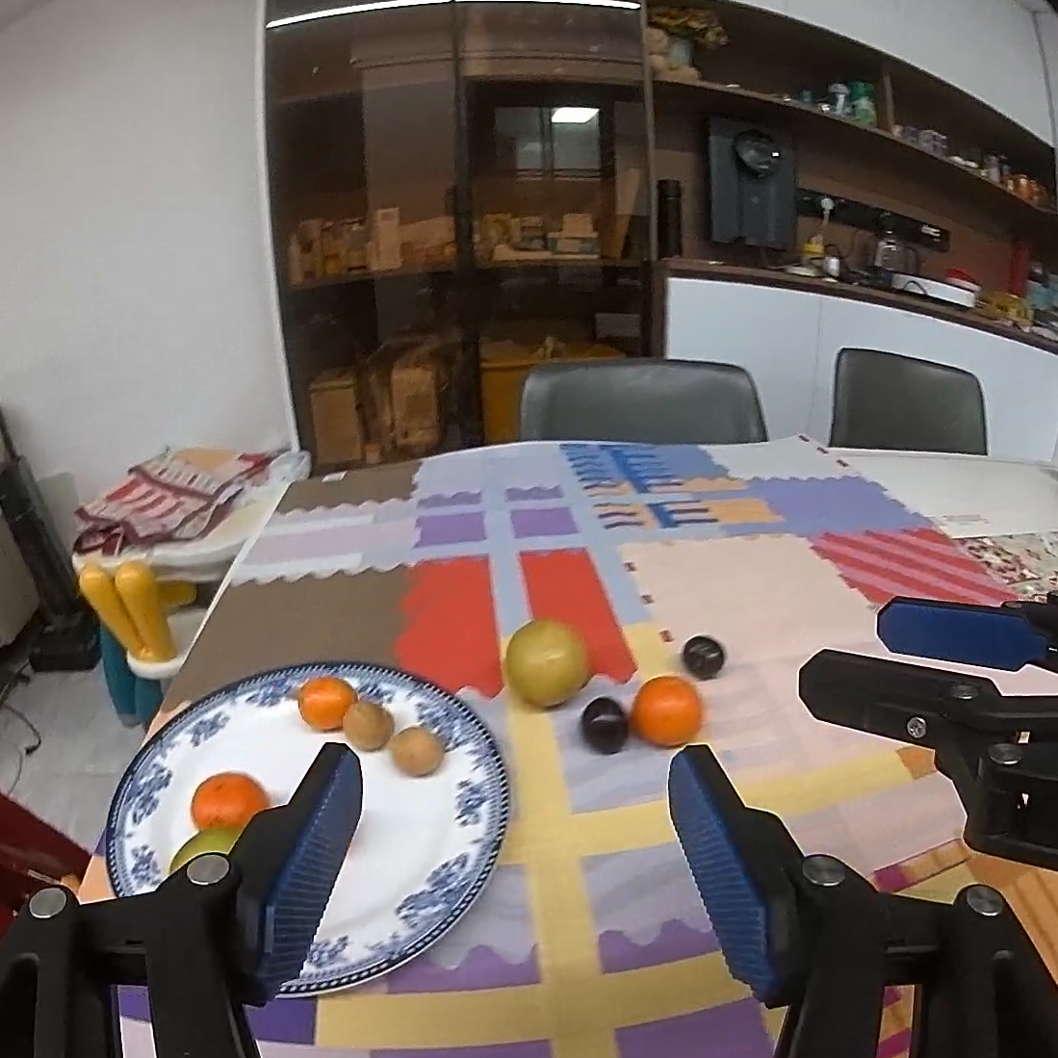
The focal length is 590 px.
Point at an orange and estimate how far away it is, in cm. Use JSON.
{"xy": [668, 711], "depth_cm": 29.9}
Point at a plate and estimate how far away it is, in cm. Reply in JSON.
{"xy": [423, 855], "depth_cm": 25.2}
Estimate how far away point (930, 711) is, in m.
0.101
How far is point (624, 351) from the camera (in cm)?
137.8
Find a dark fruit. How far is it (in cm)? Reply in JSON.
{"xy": [605, 724], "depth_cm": 30.4}
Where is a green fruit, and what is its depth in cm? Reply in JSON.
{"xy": [546, 655], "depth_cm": 32.5}
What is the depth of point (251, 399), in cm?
147.8
